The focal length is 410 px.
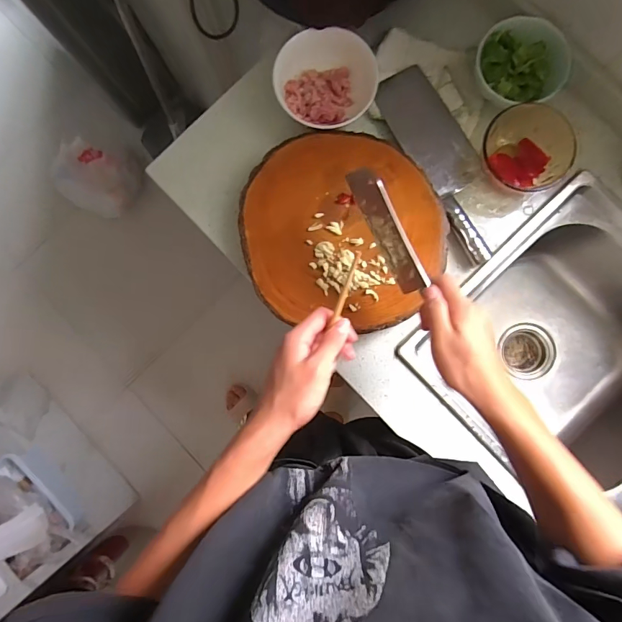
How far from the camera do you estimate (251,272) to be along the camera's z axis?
1.921ft

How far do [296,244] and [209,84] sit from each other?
74.7 centimetres

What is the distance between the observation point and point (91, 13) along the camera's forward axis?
0.990 meters

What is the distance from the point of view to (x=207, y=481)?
1.234ft

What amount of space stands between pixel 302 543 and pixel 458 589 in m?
0.116

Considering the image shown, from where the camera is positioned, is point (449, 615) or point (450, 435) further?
point (450, 435)

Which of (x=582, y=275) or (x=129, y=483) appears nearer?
(x=582, y=275)

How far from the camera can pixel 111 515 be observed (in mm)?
1236

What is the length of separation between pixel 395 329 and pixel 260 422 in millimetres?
298

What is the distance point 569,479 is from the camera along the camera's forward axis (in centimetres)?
37.4

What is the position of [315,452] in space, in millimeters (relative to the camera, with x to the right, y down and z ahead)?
(7, 199, 578)

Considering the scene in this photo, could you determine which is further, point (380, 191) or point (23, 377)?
point (23, 377)

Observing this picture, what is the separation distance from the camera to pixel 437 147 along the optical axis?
631mm

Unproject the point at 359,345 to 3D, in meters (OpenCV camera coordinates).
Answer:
(0.074, 0.053, 0.623)

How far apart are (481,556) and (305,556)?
0.412 ft

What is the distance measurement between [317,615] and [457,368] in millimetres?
245

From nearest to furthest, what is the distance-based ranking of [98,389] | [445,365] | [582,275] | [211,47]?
[445,365]
[582,275]
[211,47]
[98,389]

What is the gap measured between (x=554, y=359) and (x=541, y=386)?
0.058 m

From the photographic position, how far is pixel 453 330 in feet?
1.341

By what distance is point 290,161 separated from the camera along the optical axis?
597mm

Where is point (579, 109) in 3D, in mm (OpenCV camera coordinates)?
(396, -296, 603)

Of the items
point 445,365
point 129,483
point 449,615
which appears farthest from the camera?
point 129,483

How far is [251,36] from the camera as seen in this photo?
998 mm
